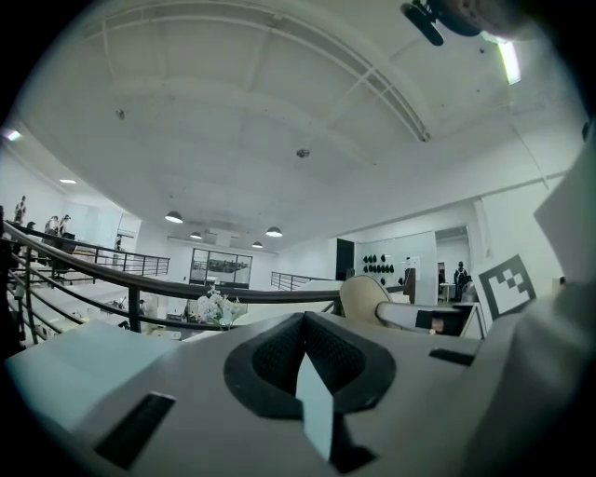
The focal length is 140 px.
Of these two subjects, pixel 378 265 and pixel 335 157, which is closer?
pixel 335 157

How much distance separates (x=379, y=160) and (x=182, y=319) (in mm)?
9931

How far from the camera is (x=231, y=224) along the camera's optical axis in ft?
19.17

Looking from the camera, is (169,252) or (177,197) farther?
(169,252)

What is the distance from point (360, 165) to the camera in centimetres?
282.6

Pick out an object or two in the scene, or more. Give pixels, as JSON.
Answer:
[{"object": "pouch", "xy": [364, 299]}]

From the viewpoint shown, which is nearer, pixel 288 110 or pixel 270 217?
pixel 288 110

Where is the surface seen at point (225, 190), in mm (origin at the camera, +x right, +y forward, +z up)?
(-2214, 3826, 1499)

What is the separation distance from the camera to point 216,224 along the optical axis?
5.62 meters

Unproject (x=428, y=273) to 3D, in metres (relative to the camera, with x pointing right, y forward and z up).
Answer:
(3.455, 2.916, -0.890)

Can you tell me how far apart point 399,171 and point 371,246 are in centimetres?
286.1

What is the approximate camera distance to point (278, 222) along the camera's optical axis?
5.72 meters

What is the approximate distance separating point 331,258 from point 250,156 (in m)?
3.64

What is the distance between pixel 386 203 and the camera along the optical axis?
8.052ft

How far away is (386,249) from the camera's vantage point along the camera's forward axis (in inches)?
159.76

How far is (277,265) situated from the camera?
24.456 ft

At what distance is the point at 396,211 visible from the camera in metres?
2.26

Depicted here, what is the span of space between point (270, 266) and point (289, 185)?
15.688ft
